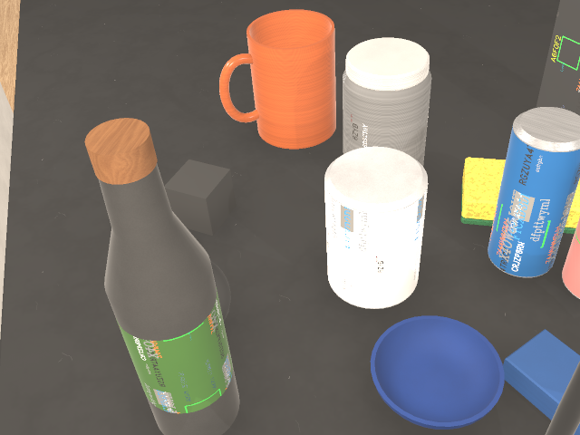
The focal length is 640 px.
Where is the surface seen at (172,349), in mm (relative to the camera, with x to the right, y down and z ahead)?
(-66, 74, 358)

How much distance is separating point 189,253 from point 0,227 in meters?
0.955

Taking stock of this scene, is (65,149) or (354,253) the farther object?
(65,149)

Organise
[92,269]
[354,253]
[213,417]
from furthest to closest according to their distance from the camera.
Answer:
[92,269], [354,253], [213,417]

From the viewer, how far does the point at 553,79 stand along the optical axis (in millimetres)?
607

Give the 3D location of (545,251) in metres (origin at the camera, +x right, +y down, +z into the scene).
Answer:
(0.198, 0.026, 0.495)

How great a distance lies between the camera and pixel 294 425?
0.435 m

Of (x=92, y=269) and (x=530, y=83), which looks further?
(x=530, y=83)

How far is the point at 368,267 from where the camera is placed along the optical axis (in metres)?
0.470

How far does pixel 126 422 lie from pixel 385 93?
1.066 ft

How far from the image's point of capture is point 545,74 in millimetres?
614

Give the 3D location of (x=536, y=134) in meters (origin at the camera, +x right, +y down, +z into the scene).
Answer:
(0.169, -0.057, 0.439)

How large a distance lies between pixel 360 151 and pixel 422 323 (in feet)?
0.443

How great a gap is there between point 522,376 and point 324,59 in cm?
34.4

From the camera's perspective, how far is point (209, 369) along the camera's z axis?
386 millimetres

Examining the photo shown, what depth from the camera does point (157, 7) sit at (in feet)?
3.160

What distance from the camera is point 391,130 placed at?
1.804 feet

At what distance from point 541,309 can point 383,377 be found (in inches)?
5.68

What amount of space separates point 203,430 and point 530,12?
2.392 feet

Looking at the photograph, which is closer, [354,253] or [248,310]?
[354,253]

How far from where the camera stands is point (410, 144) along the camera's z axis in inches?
22.28

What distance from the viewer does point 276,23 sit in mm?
663

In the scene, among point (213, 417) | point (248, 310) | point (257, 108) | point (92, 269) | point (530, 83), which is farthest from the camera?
point (530, 83)
